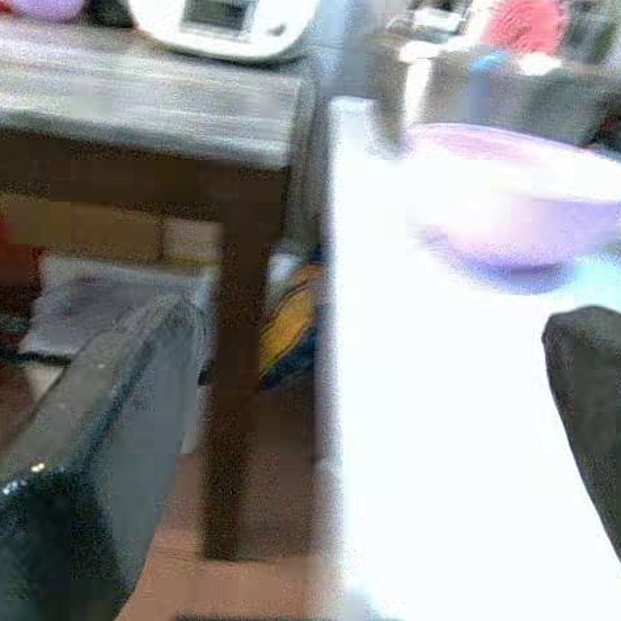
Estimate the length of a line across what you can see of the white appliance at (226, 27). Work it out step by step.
True span ≈ 26.6 cm
Endpoints: (138, 27), (308, 27)
Apparent span = 308 - 138 = 170 px
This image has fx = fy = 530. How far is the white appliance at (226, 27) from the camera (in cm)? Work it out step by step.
Distance from the camera = focal length · true span / apparent span = 530 · 26.6 / 170 = 82.9 cm
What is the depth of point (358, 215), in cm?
37.5
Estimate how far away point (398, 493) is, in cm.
17.0
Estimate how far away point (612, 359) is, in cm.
7.9
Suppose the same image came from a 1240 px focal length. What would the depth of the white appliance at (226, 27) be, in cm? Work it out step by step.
Distance from the camera = focal length · true span / apparent span = 1240 · 26.6 / 170 = 194.0 cm
